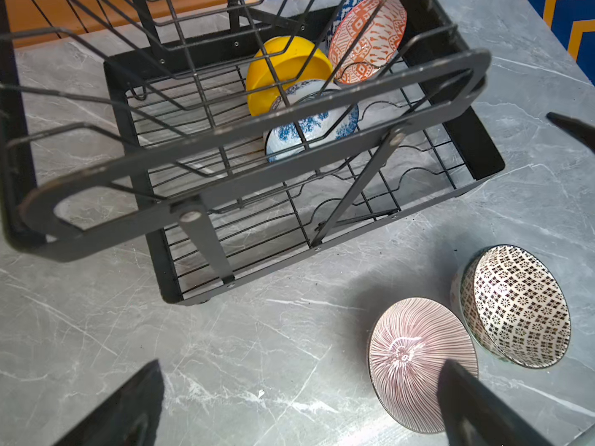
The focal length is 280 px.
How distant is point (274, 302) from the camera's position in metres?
0.340

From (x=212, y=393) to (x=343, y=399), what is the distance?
0.467ft

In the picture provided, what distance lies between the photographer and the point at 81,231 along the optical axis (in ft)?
0.358

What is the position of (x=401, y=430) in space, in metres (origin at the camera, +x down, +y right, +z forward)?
(0.215, 0.116, 0.318)

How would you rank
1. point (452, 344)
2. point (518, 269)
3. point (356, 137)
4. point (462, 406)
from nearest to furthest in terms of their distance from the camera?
point (462, 406) < point (356, 137) < point (452, 344) < point (518, 269)

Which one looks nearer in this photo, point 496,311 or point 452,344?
point 452,344

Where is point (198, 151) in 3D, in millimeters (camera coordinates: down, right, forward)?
(-24, -35, 100)

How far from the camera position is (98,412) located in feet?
0.231

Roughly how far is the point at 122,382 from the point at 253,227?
0.661ft

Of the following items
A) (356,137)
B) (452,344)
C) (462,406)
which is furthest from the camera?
(452,344)

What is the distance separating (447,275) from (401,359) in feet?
0.400

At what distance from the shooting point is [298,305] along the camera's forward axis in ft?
1.121

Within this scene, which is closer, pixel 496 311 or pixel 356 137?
pixel 356 137

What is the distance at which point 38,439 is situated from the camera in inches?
11.21

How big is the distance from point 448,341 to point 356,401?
4.72 inches

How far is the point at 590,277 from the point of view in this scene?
0.390 m

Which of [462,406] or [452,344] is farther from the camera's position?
[452,344]

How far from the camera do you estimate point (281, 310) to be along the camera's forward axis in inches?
13.30

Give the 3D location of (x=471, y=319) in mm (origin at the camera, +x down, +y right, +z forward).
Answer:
(92, 179, 289)

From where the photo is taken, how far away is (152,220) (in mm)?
117

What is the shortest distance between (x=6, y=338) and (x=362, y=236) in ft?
1.330

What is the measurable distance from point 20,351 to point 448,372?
15.87 inches

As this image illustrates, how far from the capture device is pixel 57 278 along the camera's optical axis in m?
0.324
